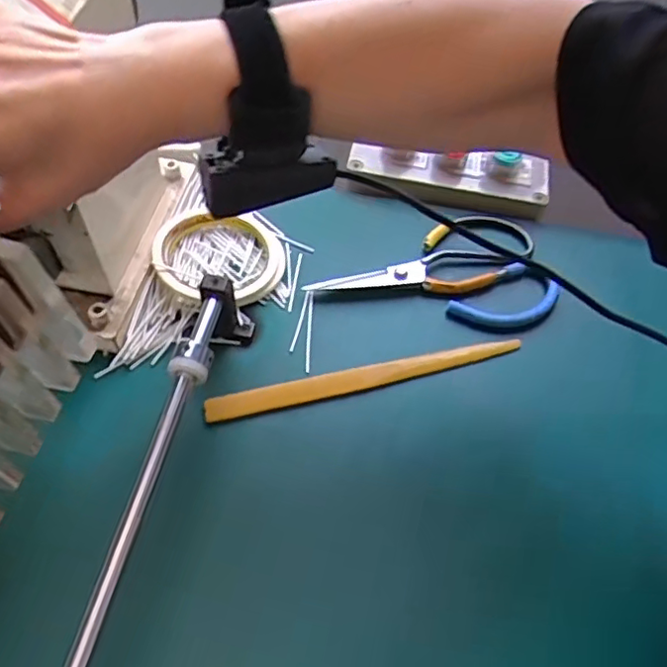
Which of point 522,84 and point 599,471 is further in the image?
point 599,471

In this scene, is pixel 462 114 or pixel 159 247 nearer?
pixel 462 114

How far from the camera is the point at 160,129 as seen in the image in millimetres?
265

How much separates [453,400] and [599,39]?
0.811 feet

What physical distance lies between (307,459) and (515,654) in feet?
0.66

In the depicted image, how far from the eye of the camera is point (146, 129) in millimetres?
264

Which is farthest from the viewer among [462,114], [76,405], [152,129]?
[76,405]

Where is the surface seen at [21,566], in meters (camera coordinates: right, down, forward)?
(-0.183, 0.137, 0.357)

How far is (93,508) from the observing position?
385 mm

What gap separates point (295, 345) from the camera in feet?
1.43

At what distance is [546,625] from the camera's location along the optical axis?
431mm

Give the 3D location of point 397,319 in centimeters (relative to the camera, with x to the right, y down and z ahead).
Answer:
(4.9, -1.1, 46.6)

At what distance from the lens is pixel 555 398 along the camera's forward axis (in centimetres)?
43.9

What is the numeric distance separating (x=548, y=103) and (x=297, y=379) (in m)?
0.23

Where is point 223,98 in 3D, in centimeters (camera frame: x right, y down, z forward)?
(-4.7, -10.0, 26.0)

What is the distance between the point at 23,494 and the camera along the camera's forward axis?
0.37 meters

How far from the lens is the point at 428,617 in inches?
16.96

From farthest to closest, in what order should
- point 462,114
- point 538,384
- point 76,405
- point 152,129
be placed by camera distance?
point 538,384, point 76,405, point 462,114, point 152,129

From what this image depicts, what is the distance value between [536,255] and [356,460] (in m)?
0.24

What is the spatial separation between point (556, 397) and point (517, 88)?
0.24 metres

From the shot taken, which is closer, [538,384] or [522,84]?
[522,84]

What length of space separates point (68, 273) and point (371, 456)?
0.24 m

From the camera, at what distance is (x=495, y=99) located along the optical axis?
0.933ft
